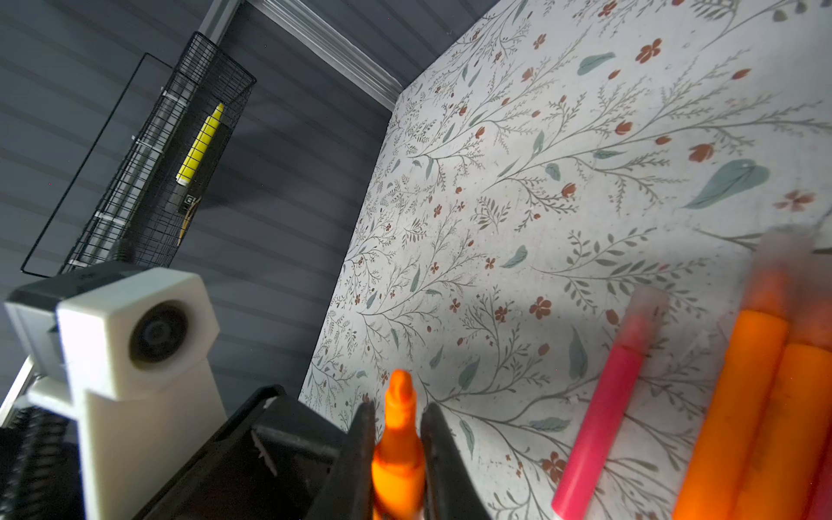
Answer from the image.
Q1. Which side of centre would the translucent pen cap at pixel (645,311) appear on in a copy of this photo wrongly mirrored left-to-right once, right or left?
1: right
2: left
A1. 2

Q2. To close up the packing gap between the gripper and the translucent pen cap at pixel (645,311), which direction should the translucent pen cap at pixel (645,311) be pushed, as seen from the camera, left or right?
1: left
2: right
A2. 1

